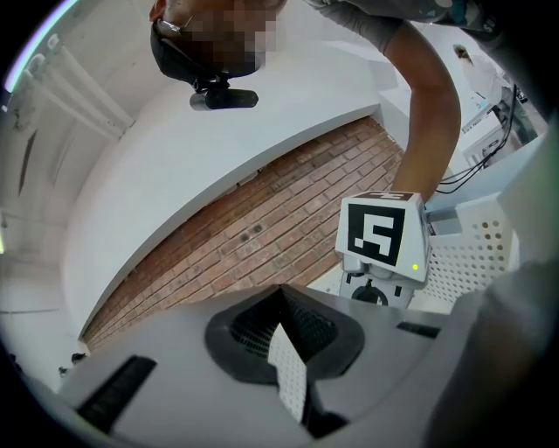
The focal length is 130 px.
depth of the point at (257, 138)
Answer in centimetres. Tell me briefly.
I'd estimate 51.3 centimeters.

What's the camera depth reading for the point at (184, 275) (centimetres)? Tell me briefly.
Looks like 54.9 centimeters.

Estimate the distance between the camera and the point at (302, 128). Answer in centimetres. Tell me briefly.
50.9 centimeters from the camera.

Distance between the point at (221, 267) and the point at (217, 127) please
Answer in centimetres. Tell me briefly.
69.2 centimeters or so.

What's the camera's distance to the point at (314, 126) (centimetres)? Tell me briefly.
51.1 centimeters or so.

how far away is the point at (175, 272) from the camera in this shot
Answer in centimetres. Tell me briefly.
55.2 centimeters or so.

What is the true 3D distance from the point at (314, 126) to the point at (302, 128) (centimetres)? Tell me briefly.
Somewhere around 5.6 centimeters.

